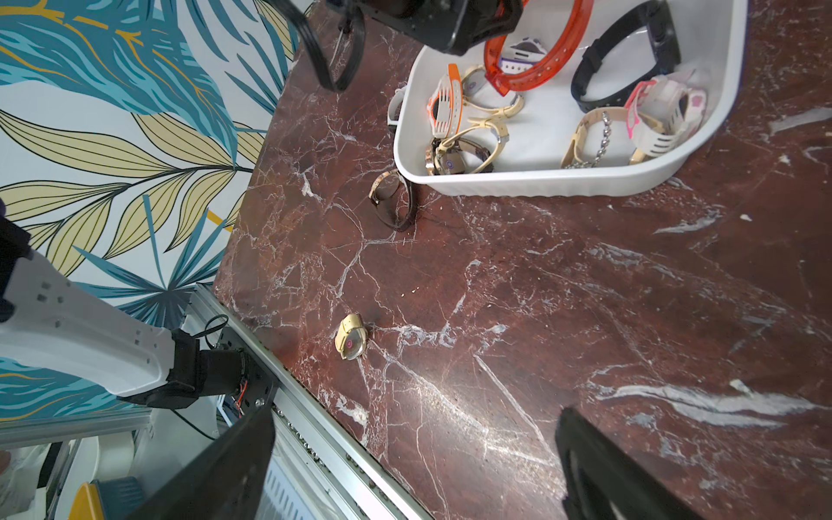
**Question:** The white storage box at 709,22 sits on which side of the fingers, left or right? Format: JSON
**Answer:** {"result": "right"}

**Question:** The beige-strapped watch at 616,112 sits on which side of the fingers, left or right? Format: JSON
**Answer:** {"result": "right"}

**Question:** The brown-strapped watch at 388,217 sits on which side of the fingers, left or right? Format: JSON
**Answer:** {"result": "left"}

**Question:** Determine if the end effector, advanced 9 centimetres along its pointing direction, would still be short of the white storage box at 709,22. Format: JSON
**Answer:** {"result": true}

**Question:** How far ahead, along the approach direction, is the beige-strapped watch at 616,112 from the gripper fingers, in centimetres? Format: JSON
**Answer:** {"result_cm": 19.9}

